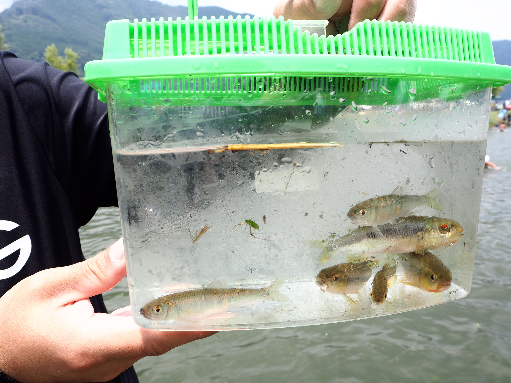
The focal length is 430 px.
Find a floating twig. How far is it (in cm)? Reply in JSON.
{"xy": [274, 146], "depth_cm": 28.1}
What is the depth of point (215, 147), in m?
0.277
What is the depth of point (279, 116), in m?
0.281
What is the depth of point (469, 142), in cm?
30.7
